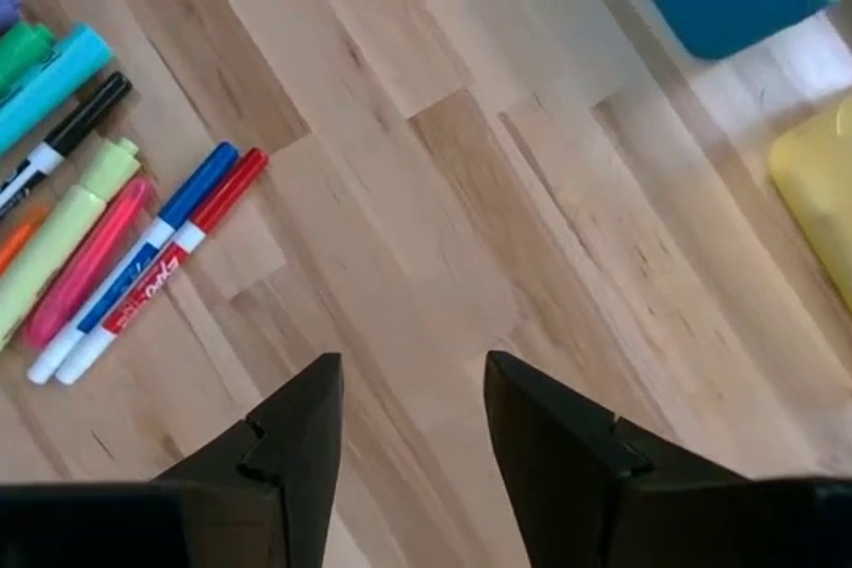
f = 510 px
(1) Which way should the red-and-white marker near (x=209, y=213) slide to get farther from the centre of the photo, left or right?
Solution: left
(2) Reading the camera's view from left to right, is the gripper reached before the blue marker near (x=223, y=158)?
Solution: no
(3) For a grab at the centre of this view, which way should the robot correct to get the red-and-white marker near (x=209, y=213), left or right?
Solution: left
